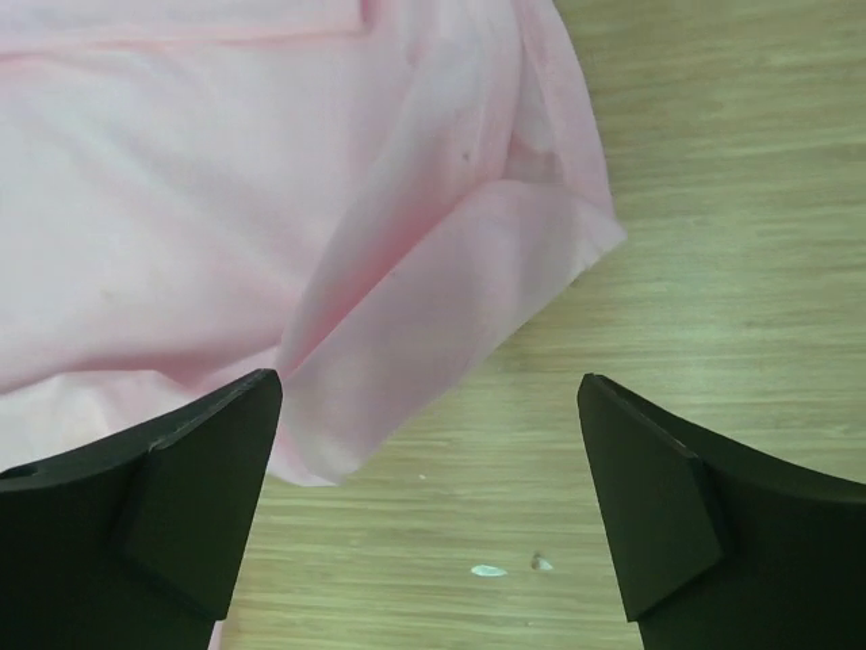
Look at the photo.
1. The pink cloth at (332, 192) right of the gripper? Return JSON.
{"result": false}
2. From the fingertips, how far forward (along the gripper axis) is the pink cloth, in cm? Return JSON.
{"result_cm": 12.9}
